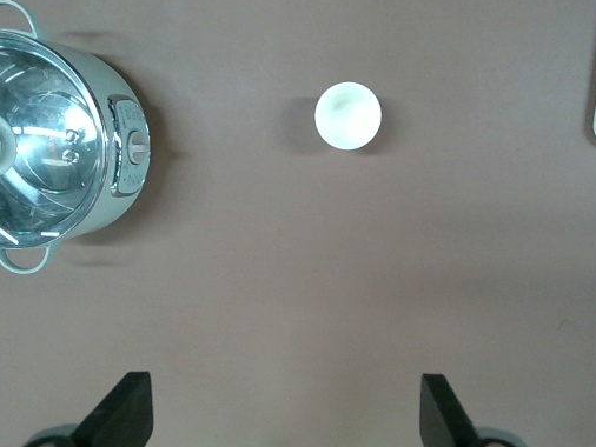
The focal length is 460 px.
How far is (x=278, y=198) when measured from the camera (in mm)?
638

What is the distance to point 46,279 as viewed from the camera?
27.11 inches

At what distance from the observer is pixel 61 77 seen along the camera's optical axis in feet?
1.835

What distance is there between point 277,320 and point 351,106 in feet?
1.062

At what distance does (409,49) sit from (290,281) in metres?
0.354

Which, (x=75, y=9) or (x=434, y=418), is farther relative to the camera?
(x=75, y=9)

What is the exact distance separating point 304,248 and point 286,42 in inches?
10.97

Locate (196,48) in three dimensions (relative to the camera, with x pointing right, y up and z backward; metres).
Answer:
(-0.136, 0.233, -0.614)

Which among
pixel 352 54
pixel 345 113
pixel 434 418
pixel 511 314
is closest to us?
pixel 434 418

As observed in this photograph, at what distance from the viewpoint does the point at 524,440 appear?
2.188 feet

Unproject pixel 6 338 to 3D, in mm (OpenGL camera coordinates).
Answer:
(-447, -176, -710)

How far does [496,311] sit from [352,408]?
25.6 cm

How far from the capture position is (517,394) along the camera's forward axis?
2.151 feet

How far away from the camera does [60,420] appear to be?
72.7 centimetres

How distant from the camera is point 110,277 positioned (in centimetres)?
67.9

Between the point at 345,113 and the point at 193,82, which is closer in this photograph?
the point at 345,113

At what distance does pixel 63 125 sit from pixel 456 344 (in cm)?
61.2

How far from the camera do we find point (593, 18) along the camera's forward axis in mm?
564

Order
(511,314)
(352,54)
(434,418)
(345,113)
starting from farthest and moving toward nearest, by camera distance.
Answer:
(511,314) > (352,54) > (345,113) > (434,418)

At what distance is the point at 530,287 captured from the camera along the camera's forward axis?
628mm

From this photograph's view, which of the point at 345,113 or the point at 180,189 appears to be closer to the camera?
the point at 345,113

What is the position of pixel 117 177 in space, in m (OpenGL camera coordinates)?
(-0.210, 0.054, -0.538)

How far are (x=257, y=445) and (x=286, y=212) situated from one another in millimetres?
368
